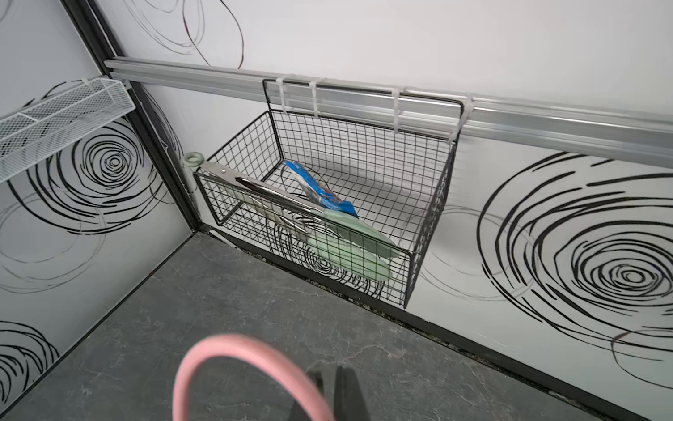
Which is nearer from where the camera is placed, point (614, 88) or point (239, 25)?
point (614, 88)

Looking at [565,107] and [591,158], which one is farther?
[591,158]

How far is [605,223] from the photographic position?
34.7cm

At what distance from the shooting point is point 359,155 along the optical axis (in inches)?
16.63

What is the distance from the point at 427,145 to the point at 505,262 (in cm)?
22.2

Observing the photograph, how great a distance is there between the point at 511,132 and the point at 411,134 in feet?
0.331

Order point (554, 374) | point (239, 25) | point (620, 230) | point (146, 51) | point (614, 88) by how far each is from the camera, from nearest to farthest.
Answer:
1. point (614, 88)
2. point (620, 230)
3. point (239, 25)
4. point (554, 374)
5. point (146, 51)

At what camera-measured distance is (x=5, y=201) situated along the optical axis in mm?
523

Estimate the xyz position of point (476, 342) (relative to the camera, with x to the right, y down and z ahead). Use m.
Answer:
(0.263, 0.235, 0.574)

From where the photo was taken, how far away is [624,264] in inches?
14.36

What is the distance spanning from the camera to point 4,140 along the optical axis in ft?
1.547

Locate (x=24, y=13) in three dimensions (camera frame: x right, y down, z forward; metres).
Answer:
(-0.526, -0.312, 0.490)

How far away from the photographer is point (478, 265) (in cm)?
48.0

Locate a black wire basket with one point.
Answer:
(432,206)

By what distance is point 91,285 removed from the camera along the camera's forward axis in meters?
0.681

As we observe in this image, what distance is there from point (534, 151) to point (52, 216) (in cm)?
83.7

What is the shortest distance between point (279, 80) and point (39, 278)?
640 millimetres

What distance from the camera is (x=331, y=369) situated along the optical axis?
1.792ft
